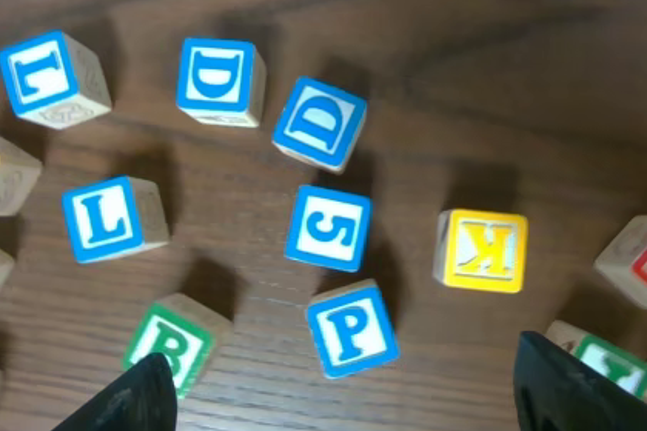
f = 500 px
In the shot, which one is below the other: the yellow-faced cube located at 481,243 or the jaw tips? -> The jaw tips
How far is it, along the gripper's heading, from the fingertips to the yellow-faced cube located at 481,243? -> Around 0.10 m
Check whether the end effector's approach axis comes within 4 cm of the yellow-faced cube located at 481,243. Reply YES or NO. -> NO
